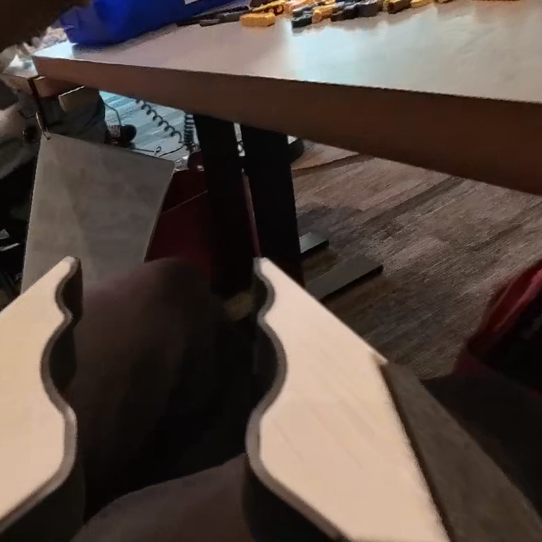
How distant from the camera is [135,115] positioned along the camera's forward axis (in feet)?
9.099

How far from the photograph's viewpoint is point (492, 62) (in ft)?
0.745

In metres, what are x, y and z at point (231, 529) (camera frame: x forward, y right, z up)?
(0.208, -0.021, -0.119)

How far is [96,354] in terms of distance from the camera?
36.5 cm

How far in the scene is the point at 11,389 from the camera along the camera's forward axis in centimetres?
7.6

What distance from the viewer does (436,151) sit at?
220mm

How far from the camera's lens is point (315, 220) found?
5.489 ft

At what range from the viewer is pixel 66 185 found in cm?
94.0

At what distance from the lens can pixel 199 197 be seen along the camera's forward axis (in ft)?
3.994

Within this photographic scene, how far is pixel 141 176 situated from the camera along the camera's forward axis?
3.334 ft
